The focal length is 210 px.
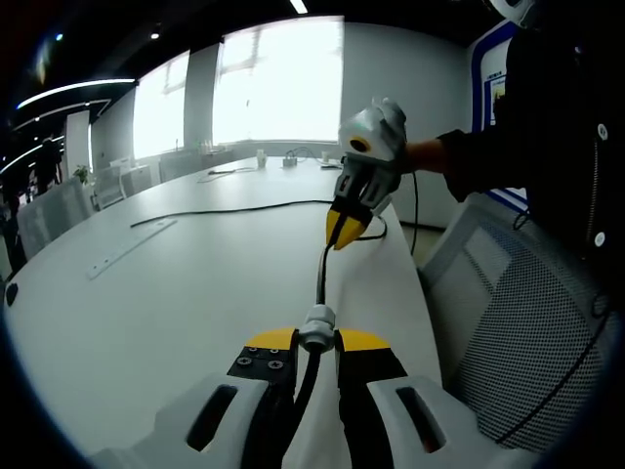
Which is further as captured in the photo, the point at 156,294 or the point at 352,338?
the point at 156,294

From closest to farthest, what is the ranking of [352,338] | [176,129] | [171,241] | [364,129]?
[352,338] < [364,129] < [171,241] < [176,129]

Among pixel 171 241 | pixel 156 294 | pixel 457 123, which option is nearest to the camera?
pixel 156 294

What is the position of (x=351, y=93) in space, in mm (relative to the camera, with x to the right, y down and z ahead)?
(400, -1645, 1938)

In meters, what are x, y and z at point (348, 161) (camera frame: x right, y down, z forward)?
(0.046, -0.108, 0.283)

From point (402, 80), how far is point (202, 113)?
2866 mm

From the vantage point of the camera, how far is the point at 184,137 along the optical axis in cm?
268.3

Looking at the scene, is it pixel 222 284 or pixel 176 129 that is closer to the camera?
pixel 222 284

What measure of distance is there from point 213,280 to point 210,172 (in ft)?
3.719

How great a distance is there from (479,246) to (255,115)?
2.880m

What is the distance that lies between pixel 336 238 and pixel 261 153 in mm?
1445

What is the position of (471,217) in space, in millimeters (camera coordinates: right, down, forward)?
(236, -29, 250)

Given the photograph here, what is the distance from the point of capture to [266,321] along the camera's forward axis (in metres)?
0.222

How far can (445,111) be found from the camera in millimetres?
1716

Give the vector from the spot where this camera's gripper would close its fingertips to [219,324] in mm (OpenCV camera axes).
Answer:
(-118, 45, 93)

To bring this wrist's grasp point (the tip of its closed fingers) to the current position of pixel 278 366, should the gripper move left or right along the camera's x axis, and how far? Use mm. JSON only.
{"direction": "left", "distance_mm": 18}

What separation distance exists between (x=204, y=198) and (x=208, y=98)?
288.0 cm

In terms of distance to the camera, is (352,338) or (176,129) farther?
(176,129)

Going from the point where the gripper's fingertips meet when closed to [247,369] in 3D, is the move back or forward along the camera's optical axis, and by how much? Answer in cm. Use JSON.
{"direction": "back", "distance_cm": 5.0}

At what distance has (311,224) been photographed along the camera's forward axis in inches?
18.90

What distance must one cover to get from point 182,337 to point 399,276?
12.68 inches

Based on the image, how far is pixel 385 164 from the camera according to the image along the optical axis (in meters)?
0.246

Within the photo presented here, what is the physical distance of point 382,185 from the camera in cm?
25.3

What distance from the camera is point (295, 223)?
0.481m

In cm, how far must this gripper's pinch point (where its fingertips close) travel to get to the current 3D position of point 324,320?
1.1

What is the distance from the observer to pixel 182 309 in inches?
8.57

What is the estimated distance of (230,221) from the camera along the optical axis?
0.475 metres
